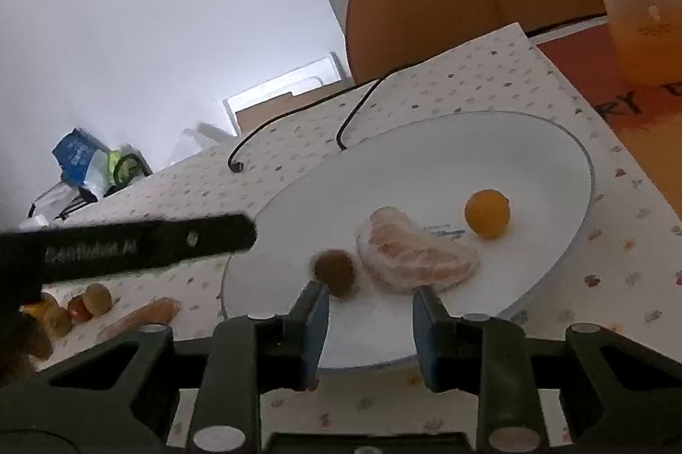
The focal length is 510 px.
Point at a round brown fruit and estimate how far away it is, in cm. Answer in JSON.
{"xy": [336, 269], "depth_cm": 26.6}
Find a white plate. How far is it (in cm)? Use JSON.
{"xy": [571, 160], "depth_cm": 24.0}
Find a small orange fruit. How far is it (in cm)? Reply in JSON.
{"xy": [488, 211], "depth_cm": 25.4}
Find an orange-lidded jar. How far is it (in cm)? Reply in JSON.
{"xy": [651, 12], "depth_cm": 30.7}
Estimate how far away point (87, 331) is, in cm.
35.4
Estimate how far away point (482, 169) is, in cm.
30.2
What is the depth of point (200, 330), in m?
0.299
